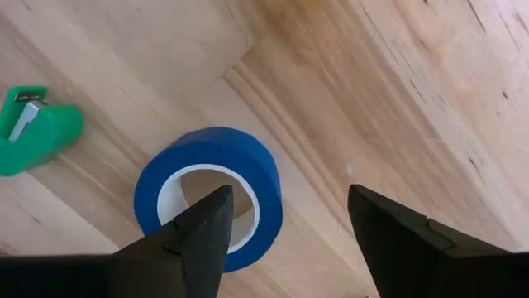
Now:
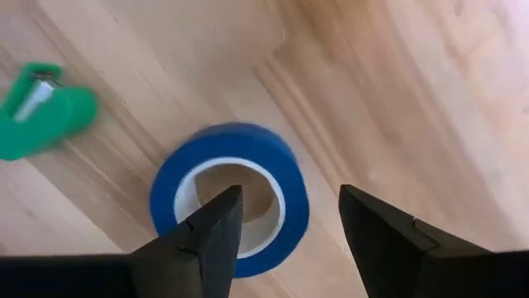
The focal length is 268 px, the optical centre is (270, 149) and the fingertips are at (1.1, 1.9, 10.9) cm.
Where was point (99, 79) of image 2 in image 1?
[83, 96]
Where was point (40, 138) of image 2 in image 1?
[33, 154]
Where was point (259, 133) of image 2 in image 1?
[232, 138]
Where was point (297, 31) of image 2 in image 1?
[262, 35]
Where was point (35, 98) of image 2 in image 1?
[22, 119]
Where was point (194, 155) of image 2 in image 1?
[174, 161]
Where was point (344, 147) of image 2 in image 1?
[319, 144]
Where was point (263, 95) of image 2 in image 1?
[235, 99]
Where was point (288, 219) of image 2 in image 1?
[263, 218]
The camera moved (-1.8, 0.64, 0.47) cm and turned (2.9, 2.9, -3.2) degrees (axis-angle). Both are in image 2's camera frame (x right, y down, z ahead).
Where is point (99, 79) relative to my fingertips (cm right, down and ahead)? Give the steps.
Same point in image 1: (83, 96)
Lens distortion: small
Without the rotation = (83, 96) rotated by (-2.9, -2.9, 3.2) degrees = (67, 97)
Disparity in x = 67 − 99 = -32 px
Pixels from centre = 67 − 270 = -203 px
Depth = (focal length × move right − pixels from centre × move ahead) ÷ disparity = (268 × (-1.8) − (-203) × 0.47) ÷ (-32) = (-482.4 − (-95.41)) ÷ (-32) = -386.99 ÷ (-32) = 12.1 cm
Right of the camera = (x − centre x) × depth ÷ focal length = (99 − 270) × 12.1 ÷ 268 = -7.7 cm
Down from the camera = (y − centre y) × depth ÷ focal length = (79 − 149) × 12.1 ÷ 268 = -3.2 cm
Offset = (right, down, depth) − fingertips = (-7.7, -3.2, 12.1) − (1.1, 1.9, 10.9) = (-8.8, -5.1, 1.2) cm
Between the fingers? no
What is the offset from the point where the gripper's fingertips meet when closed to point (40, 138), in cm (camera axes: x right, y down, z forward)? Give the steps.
Same point in image 1: (33, 154)
Lens distortion: small
Without the rotation = (33, 154) rotated by (-2.9, -2.9, 3.2) degrees = (7, 154)
Disparity in x = 7 − 40 = -33 px
Pixels from centre = 7 − 270 = -263 px
Depth = (focal length × move right − pixels from centre × move ahead) ÷ disparity = (268 × (-1.8) − (-263) × 0.47) ÷ (-33) = (-482.4 − (-123.61)) ÷ (-33) = -358.79 ÷ (-33) = 10.9 cm
Right of the camera = (x − centre x) × depth ÷ focal length = (40 − 270) × 10.9 ÷ 268 = -9.4 cm
Down from the camera = (y − centre y) × depth ÷ focal length = (138 − 149) × 10.9 ÷ 268 = -0.4 cm
Offset = (right, down, depth) − fingertips = (-9.4, -0.4, 10.9) − (1.1, 1.9, 10.9) = (-10.5, -2.3, 0.0) cm
Between the fingers? no
